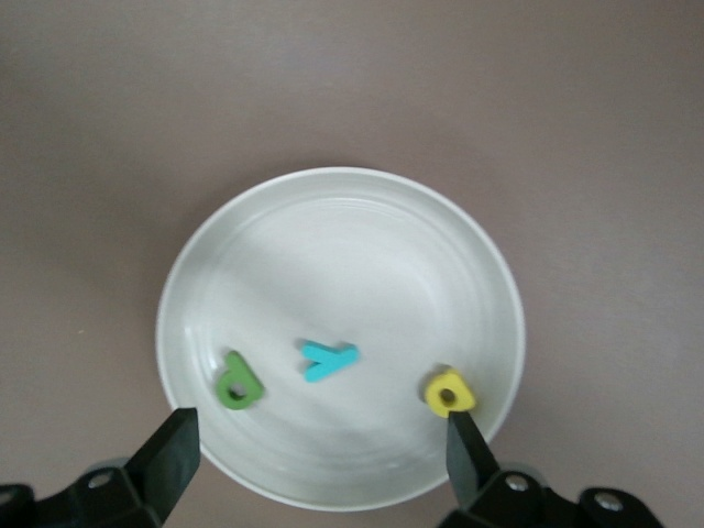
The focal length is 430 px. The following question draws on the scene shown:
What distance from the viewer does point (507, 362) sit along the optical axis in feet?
0.78

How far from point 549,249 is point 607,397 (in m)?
0.10

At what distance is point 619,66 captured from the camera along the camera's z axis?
0.23 metres

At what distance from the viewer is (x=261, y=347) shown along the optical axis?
25.1cm

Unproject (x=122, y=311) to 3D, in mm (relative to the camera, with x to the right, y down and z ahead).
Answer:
(-139, 28, 253)

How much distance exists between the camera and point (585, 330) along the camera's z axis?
257 mm

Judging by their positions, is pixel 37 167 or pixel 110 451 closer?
pixel 37 167

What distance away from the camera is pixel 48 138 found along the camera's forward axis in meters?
0.23

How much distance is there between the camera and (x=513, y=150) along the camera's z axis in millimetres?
236

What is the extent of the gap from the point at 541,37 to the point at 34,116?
27.8 cm

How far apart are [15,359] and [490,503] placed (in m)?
0.29

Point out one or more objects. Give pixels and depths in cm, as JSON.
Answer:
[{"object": "beige plate", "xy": [331, 220], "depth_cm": 23.4}]

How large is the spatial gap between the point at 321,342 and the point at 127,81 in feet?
0.59

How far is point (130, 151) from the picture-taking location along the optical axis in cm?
23.5

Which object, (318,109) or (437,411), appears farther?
(437,411)

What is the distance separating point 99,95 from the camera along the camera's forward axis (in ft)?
0.75

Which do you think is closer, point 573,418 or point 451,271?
point 451,271

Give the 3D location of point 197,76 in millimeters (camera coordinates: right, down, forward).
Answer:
(-85, -102, 228)
